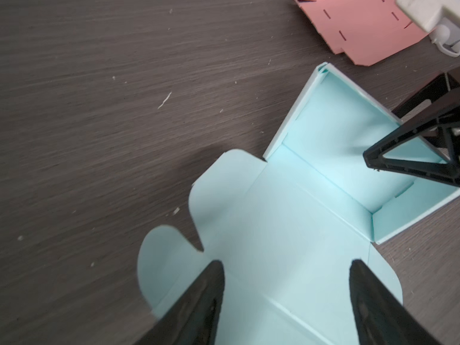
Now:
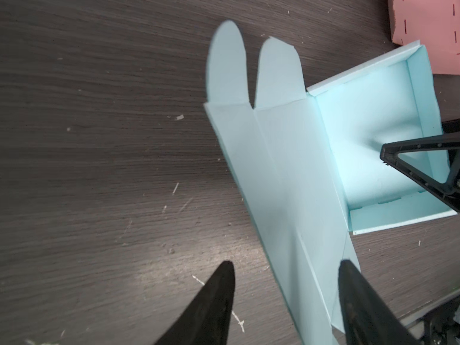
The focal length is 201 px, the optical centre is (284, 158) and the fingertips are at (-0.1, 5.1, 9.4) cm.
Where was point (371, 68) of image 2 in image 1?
[307, 96]
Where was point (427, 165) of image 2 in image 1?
[418, 152]
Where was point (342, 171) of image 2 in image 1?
[343, 185]
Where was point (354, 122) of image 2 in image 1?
[329, 137]
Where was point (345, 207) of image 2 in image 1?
[363, 215]
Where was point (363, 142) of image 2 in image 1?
[346, 152]
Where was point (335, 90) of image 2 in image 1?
[294, 128]
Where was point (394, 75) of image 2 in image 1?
[331, 89]
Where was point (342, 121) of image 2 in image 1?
[318, 142]
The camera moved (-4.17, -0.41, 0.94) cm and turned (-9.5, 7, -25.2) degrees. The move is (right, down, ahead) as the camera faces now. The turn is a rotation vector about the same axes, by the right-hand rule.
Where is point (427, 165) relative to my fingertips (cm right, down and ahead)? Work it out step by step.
Match in image 1: (418, 152)
Lens distortion: small
With the camera's turn undone = (418, 152) rotated by (9.5, -7, 25.2) degrees = (383, 170)
Disparity in x = 383 − 427 = -44 px
Pixels from centre = 383 − 284 = 99 px
Depth = (focal length × move right − pixels from centre × move ahead) / disparity = (201 × (-4.17) − 99 × 0.94) / (-44) = (-838.17 − 93.06) / (-44) = -931.23 / (-44) = 21.2 cm
Right of the camera = (x − centre x) × depth / focal length = (427 − 284) × 21.2 / 201 = 15.1 cm
Down from the camera = (y − centre y) × depth / focal length = (165 − 158) × 21.2 / 201 = 0.7 cm
Offset = (right, down, depth) − fingertips = (15.1, 0.7, 21.2) − (-0.1, 5.1, 9.4) = (15.2, -4.4, 11.8) cm
Between the fingers? no
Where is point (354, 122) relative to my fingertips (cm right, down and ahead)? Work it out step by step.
Match in image 1: (329, 137)
Lens distortion: small
With the camera's turn undone = (329, 137) rotated by (9.5, -7, 25.2) degrees = (317, 121)
Disparity in x = 317 − 354 = -37 px
Pixels from centre = 317 − 284 = 33 px
Depth = (focal length × move right − pixels from centre × move ahead) / disparity = (201 × (-4.17) − 33 × 0.94) / (-37) = (-838.17 − 31.02) / (-37) = -869.19 / (-37) = 23.5 cm
Right of the camera ≈ 8.2 cm
Down from the camera ≈ -3.9 cm
Offset = (right, down, depth) − fingertips = (8.2, -3.9, 23.5) − (-0.1, 5.1, 9.4) = (8.3, -9.0, 14.1) cm
Between the fingers? no
